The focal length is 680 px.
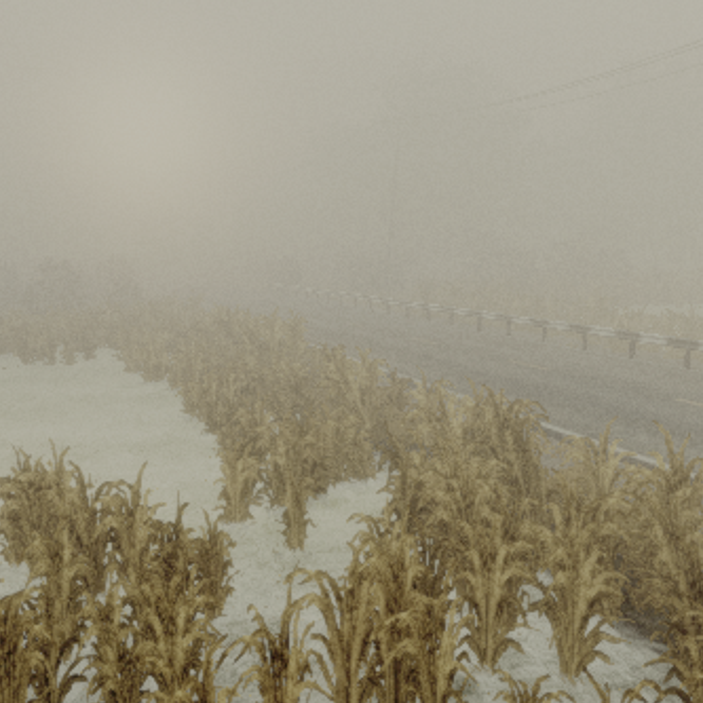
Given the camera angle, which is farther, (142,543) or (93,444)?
(93,444)

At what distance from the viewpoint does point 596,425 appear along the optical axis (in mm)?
14745

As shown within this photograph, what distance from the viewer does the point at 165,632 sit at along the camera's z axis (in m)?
5.95

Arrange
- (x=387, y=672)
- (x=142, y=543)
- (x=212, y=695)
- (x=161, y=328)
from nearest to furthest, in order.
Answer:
(x=212, y=695)
(x=387, y=672)
(x=142, y=543)
(x=161, y=328)

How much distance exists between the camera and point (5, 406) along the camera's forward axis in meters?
21.3

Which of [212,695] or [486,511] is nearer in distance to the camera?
[212,695]

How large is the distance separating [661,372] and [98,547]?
16.3 metres

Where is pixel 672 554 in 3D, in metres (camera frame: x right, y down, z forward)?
(3.25, 2.10, 7.41)

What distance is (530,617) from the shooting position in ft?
28.1

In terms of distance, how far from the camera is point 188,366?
20520 millimetres

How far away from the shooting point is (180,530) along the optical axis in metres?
7.65

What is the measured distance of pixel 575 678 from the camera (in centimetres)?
715

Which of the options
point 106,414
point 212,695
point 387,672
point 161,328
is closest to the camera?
point 212,695

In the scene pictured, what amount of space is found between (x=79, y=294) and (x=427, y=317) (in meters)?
23.5

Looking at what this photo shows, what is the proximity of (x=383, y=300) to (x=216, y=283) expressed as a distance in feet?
109

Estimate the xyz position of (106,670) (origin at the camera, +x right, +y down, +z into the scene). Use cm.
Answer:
(-212, 275, 554)

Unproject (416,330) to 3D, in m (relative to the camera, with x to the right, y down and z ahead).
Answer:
(2.56, -0.86, 29.00)

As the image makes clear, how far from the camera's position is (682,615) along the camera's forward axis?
614cm

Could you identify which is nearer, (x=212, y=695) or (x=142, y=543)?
(x=212, y=695)
